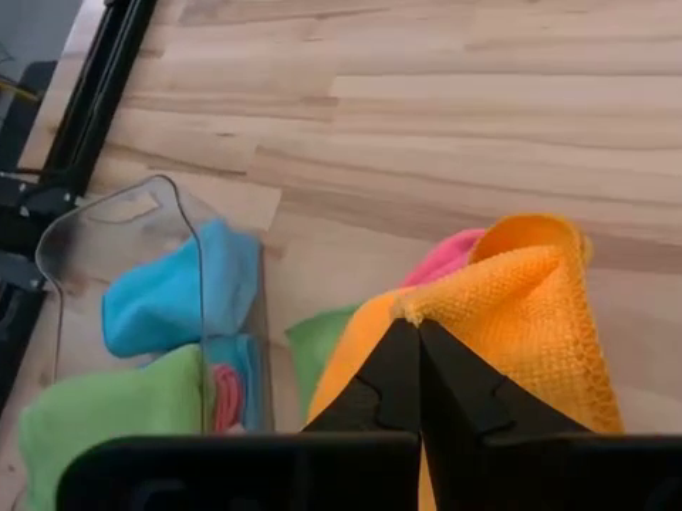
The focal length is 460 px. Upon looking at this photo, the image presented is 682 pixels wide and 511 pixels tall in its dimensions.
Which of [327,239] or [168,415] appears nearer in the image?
[168,415]

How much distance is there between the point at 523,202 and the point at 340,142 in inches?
6.89

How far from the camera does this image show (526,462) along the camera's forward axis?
0.152ft

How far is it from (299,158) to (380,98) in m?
0.093

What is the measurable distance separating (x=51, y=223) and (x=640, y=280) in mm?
613

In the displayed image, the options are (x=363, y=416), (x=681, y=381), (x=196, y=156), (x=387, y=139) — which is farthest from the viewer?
(x=196, y=156)

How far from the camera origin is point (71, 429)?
338mm

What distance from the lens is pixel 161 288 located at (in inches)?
16.41

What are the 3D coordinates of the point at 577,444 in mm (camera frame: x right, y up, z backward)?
(19, -16, -36)

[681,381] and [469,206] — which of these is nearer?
[681,381]

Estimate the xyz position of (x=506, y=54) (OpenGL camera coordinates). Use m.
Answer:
(0.132, 0.160, -0.357)

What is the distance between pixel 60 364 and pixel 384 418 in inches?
22.91

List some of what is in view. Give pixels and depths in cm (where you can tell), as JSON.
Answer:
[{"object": "pink towel", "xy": [444, 256], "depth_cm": 31.7}, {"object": "orange towel", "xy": [426, 308]}]

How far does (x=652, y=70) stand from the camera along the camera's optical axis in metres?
0.299

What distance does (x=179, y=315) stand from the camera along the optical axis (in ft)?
1.292

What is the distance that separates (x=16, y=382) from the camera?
0.571 meters

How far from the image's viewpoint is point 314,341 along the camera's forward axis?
0.368 metres

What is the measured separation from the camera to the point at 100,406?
0.332 metres
